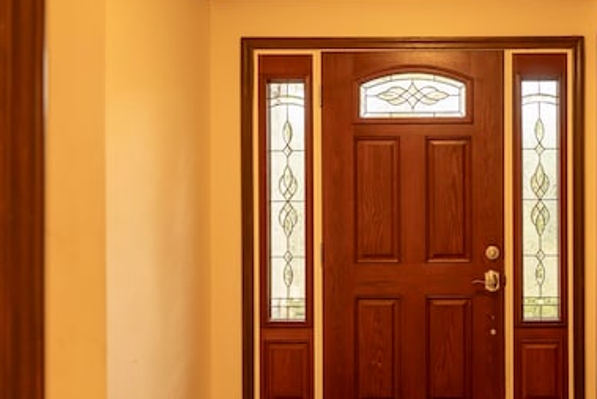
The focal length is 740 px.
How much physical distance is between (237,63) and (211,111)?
290 millimetres

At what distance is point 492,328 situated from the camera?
3.84 m

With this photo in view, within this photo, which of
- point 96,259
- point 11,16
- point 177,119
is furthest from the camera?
point 177,119

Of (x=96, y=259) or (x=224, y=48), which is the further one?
(x=224, y=48)

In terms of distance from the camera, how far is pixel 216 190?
13.3 ft

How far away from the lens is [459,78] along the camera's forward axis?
3896 mm

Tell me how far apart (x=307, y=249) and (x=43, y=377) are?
3.08 meters

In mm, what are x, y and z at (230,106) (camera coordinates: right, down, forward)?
(-361, -501, 4030)

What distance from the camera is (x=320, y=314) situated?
156 inches

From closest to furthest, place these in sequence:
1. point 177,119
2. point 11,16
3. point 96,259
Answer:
point 11,16 < point 96,259 < point 177,119

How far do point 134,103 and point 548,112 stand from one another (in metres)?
2.14

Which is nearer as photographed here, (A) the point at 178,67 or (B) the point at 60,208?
(B) the point at 60,208

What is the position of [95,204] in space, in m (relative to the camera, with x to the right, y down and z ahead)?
(-0.29, 0.01, 1.07)

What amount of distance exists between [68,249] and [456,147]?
313 centimetres

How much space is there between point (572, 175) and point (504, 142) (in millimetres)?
395

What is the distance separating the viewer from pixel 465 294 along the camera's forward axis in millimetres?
3864

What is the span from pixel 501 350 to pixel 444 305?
0.39 metres

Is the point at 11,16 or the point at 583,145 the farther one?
the point at 583,145

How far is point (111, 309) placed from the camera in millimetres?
2879

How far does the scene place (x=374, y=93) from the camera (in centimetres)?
398

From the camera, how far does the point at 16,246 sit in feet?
2.88

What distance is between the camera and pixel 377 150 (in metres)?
3.93

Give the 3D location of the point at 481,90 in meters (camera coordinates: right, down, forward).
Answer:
(0.97, -0.58, 3.87)
